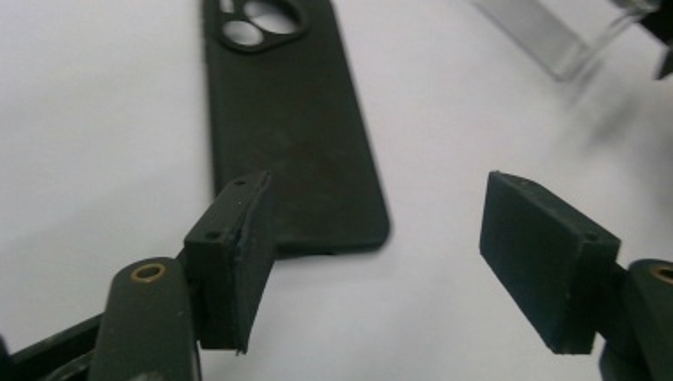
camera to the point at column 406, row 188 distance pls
Around 20.2 cm.
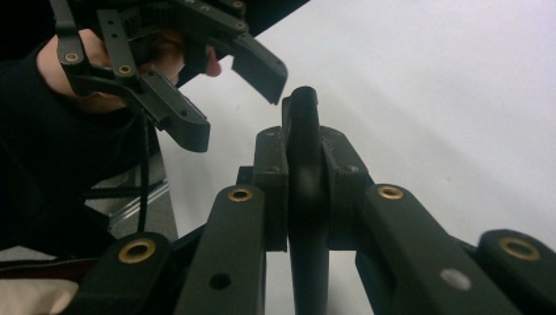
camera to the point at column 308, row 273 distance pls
Around 9.3 cm.
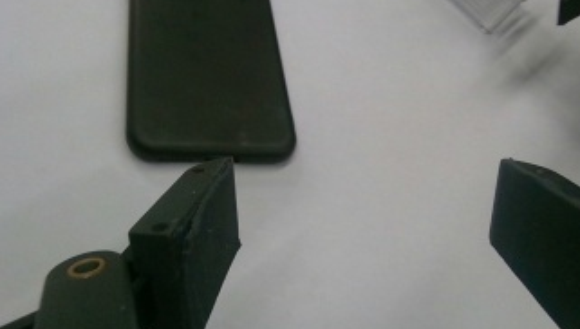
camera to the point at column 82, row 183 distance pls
Around 16.6 cm.
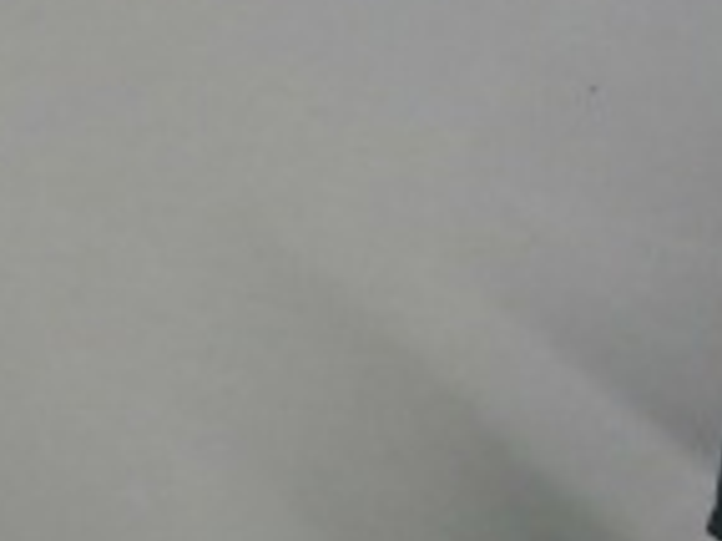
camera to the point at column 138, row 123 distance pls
Around 18.9 cm.
